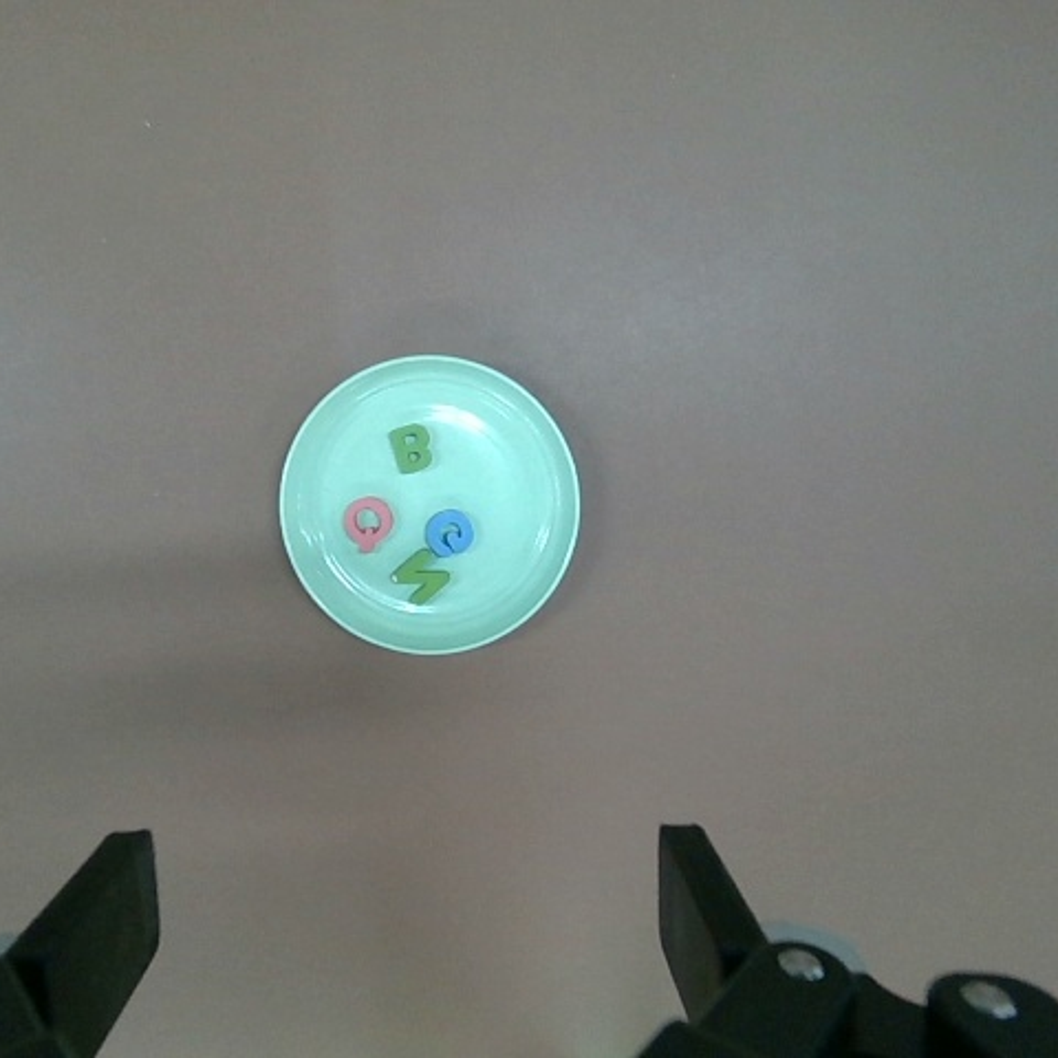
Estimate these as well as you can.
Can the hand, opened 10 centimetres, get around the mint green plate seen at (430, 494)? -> No.
